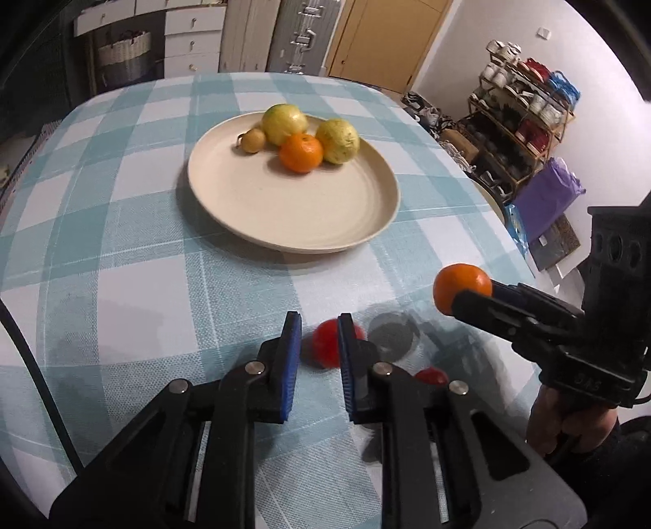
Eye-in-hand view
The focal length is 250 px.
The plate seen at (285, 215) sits 0.212 m from the camera.
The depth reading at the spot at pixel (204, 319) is 0.150 m.
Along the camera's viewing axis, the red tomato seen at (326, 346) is 0.137 m out.
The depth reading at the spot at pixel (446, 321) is 0.201 m.
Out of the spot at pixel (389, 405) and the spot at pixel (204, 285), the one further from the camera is the spot at pixel (204, 285).
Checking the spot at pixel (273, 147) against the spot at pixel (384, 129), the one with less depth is the spot at pixel (273, 147).
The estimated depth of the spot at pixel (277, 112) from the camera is 0.230 m.
